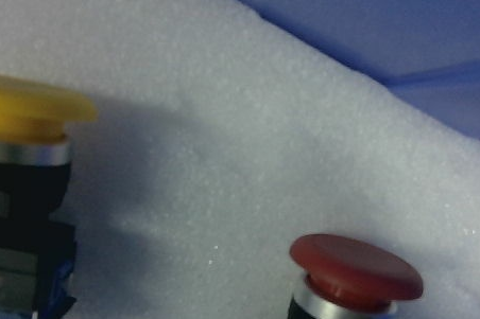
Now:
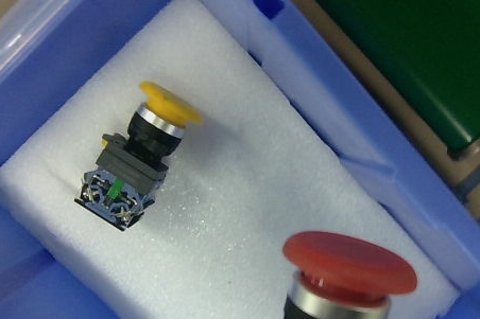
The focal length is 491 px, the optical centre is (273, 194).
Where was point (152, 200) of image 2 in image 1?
[66, 304]
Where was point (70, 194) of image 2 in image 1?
out of view
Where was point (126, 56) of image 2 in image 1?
out of view
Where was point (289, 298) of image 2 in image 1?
moved
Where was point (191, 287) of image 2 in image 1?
out of view
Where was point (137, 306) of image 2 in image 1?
out of view
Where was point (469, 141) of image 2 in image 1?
out of view
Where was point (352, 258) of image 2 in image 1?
moved
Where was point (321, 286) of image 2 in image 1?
moved
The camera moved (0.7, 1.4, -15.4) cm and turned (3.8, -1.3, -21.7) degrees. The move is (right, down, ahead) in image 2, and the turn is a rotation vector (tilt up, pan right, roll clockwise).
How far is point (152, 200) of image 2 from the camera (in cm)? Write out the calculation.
Match in image 1: (66, 304)
Lens distortion: small
With the camera's turn undone = (66, 304) rotated by (-3.8, 1.3, 21.7) degrees = (44, 254)
Shift in x = 44 - 152 = -108 px
Pixels from centre = 44 - 273 = -229 px
Depth = (focal length * move right - pixels from centre * move ahead) / shift = (491 * 0.7 - (-229) * (-15.4)) / (-108) = (343.7 - 3526.6) / (-108) = -3182.9 / (-108) = 29.5 cm
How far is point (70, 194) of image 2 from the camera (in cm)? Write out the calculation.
Match in image 1: out of view, so can't triangulate
Estimated depth: about 30.2 cm
